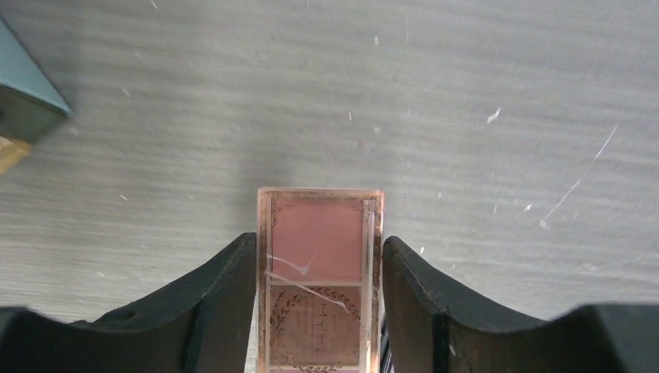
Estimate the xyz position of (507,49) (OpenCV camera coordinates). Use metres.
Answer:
(0.132, -0.101, 0.292)

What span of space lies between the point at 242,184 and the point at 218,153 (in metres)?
0.026

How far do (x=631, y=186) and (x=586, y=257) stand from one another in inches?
2.58

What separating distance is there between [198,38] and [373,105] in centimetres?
12.9

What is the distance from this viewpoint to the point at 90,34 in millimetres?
260

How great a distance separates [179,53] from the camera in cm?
26.6

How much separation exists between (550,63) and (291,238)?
258 millimetres

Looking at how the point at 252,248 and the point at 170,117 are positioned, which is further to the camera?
the point at 170,117

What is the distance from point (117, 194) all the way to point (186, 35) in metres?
0.117

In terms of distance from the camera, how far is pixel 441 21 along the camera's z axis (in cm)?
28.7

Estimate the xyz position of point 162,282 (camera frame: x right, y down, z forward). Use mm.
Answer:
(-112, 65, 260)

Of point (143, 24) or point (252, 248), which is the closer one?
point (252, 248)

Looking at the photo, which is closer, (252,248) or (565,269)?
(252,248)

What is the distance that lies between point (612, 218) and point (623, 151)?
0.052m

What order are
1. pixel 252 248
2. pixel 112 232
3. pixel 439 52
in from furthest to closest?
pixel 439 52 → pixel 112 232 → pixel 252 248

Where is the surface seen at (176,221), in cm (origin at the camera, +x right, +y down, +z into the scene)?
(-10.3, 2.4, 26.2)

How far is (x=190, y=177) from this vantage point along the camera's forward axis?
0.867 ft

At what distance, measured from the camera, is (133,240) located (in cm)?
25.9

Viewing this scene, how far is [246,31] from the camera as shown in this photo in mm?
272

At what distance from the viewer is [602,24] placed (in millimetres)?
302

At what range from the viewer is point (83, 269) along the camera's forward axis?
25.4 cm

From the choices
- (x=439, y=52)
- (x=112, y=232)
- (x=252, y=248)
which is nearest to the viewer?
(x=252, y=248)

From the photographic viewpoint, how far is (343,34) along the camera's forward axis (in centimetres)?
27.9
